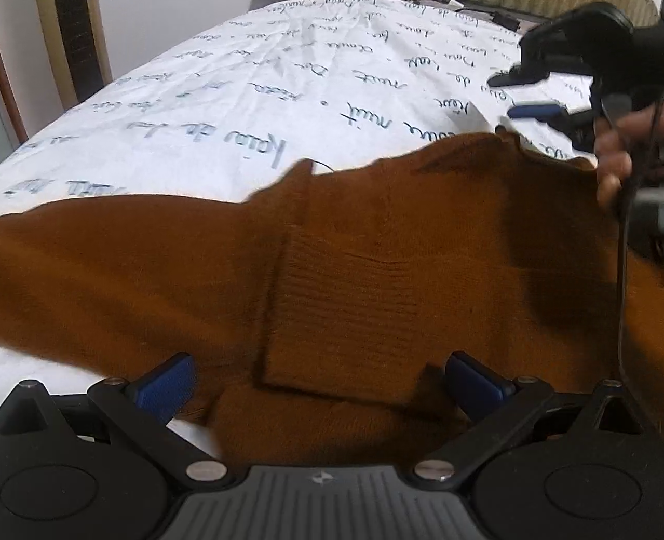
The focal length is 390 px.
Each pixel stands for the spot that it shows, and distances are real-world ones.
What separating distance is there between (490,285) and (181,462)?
149 mm

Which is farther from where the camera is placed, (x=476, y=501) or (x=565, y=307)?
(x=565, y=307)

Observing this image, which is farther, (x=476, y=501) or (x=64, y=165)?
(x=64, y=165)

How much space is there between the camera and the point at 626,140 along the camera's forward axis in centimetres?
15.2

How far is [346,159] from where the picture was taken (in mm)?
223

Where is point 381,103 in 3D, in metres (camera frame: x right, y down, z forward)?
(0.037, -0.123, 0.271)

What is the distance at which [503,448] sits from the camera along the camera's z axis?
0.219 feet

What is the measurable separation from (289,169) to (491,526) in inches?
7.24

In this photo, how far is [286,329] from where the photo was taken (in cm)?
14.7

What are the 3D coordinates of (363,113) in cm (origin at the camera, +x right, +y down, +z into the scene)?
(2.2, -10.8, 25.7)

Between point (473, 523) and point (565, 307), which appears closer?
point (473, 523)

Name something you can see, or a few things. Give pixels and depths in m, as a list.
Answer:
- wood-framed panel [66,22]: 0.496 m
- ribbed cuff [341,333]: 0.148 m
- white bed sheet [233,94]: 0.254 m
- rust-brown knit sweater [378,256]: 0.175 m

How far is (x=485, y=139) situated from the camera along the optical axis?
229mm

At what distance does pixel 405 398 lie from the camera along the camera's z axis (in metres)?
0.136

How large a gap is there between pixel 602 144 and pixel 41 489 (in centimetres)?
25.6

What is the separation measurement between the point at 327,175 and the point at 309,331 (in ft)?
0.317

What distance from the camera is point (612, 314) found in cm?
16.6

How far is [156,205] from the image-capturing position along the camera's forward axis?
17.5 centimetres
